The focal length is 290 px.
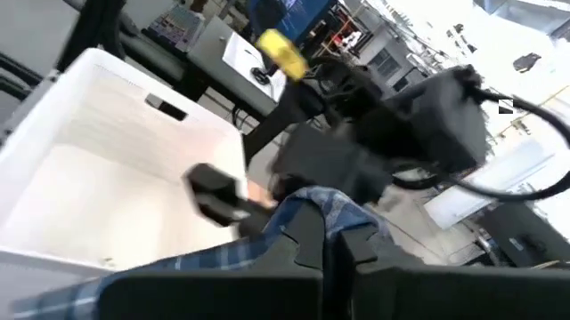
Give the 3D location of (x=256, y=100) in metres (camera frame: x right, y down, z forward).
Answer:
(-0.116, -0.215, 1.021)

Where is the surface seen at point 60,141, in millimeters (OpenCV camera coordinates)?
(-443, -38, 551)

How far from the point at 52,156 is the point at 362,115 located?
57.1 centimetres

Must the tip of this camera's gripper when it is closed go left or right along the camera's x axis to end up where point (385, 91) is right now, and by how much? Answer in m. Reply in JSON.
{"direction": "right", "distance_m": 0.084}

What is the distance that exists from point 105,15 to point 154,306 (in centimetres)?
58.8

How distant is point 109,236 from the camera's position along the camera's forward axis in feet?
1.64

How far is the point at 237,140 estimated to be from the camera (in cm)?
59.6

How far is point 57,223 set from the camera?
45.9cm

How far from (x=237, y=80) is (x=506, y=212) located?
10.424 feet

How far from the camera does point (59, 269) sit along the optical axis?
10.01 inches

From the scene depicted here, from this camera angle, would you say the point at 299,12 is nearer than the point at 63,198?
No

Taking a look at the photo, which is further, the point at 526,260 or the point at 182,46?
the point at 526,260

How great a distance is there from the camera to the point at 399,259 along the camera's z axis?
0.06 m

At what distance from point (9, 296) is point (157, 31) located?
0.89 meters

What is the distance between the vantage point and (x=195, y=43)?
3.273ft

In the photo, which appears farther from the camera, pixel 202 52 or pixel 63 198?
pixel 202 52

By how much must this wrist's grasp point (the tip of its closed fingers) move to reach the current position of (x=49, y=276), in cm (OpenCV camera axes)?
(-22.8, 8.6, 15.0)

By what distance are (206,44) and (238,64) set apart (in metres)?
0.13

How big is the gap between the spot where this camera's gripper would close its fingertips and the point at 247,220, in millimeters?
138

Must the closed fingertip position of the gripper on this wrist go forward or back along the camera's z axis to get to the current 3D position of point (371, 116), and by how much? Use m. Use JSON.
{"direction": "forward", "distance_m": 0.148}

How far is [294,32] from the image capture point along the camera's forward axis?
1.01 metres

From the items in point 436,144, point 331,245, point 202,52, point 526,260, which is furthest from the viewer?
point 526,260

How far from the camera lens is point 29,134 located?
32.2 centimetres

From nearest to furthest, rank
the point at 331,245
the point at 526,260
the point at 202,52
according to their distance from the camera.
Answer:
the point at 331,245, the point at 202,52, the point at 526,260

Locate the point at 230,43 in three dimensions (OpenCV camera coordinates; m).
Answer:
(-0.241, -0.489, 1.182)

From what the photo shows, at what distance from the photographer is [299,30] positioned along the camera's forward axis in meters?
0.99

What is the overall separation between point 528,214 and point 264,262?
3.63 meters
